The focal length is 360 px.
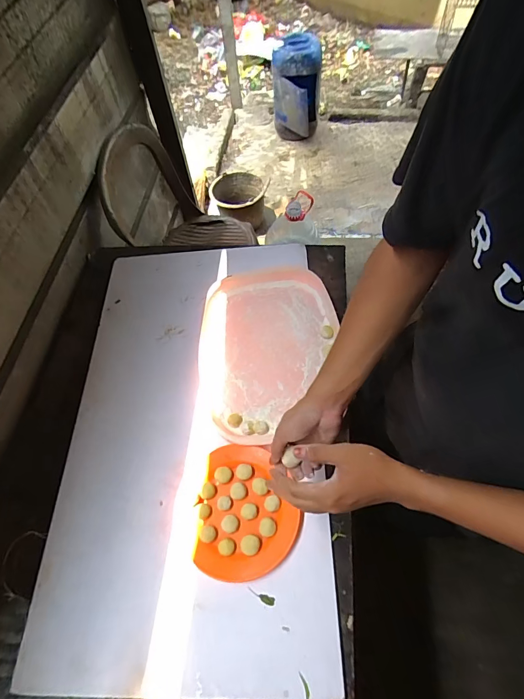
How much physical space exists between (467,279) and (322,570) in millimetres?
536

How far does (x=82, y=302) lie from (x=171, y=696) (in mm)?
865

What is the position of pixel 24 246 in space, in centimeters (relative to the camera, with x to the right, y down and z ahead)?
(-52.3, -22.7, 79.6)

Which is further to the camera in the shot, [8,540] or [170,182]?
[170,182]

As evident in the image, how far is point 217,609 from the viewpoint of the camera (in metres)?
0.598

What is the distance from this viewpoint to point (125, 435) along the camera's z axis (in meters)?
0.781

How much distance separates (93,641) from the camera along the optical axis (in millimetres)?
591

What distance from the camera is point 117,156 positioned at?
1.123 m

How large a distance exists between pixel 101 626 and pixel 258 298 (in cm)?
69.6

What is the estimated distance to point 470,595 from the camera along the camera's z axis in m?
1.187

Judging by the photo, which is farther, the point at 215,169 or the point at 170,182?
the point at 215,169

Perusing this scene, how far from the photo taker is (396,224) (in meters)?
0.392

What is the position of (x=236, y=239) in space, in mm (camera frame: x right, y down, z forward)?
(-106, -451, 1493)

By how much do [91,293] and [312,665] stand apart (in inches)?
37.73

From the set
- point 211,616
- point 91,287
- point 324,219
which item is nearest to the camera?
point 211,616

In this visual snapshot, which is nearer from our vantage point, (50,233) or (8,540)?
(8,540)

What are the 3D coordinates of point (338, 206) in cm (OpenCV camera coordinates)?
(48.9, -91.5, 231.4)

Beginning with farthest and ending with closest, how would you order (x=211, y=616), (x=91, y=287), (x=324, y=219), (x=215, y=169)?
(x=215, y=169), (x=324, y=219), (x=91, y=287), (x=211, y=616)

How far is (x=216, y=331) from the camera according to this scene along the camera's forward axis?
856 mm

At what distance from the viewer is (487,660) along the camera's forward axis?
43.37 inches

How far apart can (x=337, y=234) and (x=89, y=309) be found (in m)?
1.536

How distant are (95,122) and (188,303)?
2.006 ft

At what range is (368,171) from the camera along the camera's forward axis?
97.19 inches
